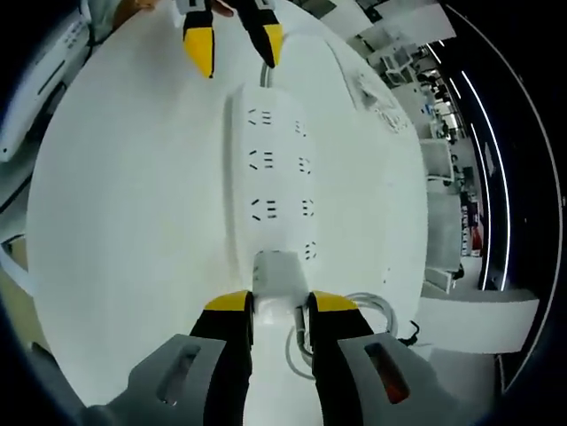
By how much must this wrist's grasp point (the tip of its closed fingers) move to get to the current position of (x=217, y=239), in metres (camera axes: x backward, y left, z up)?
(-0.039, 0.072, 0.031)

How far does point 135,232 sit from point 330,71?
0.427 m

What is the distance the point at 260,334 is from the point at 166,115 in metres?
0.254

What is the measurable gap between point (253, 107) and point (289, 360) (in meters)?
0.320

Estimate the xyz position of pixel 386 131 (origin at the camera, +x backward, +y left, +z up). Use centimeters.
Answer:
(-43.6, -29.6, 23.0)

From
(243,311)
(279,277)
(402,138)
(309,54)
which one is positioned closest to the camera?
(243,311)

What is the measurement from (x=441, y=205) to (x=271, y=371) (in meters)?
1.153

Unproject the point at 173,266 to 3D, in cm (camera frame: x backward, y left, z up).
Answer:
(-14.0, 9.6, -4.7)

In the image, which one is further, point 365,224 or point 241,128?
point 365,224

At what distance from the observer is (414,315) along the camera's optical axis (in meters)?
0.641

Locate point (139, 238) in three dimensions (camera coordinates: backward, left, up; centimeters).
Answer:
(-12.4, 12.0, -2.1)

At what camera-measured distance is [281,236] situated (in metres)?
0.171

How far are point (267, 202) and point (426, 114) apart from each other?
2.710 metres

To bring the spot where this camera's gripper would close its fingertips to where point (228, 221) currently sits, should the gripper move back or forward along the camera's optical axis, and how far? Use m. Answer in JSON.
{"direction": "forward", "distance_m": 0.046}

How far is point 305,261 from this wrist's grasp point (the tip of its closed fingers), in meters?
0.062

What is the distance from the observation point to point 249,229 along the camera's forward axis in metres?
0.160

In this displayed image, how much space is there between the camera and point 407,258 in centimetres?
48.5

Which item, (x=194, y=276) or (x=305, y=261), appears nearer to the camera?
(x=194, y=276)

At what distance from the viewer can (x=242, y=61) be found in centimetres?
18.6

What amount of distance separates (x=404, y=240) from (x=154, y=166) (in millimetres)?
588

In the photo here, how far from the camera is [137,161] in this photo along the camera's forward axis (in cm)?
12.4

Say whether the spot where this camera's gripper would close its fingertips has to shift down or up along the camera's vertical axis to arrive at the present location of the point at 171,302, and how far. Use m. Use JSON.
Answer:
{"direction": "down", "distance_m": 0.025}

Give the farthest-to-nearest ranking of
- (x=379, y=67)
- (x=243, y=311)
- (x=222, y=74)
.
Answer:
(x=379, y=67) → (x=222, y=74) → (x=243, y=311)

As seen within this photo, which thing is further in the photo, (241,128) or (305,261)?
(305,261)

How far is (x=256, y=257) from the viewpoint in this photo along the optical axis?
0.153 m

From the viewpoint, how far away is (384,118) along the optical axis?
1.403 ft

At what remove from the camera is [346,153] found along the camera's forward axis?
29.6 cm
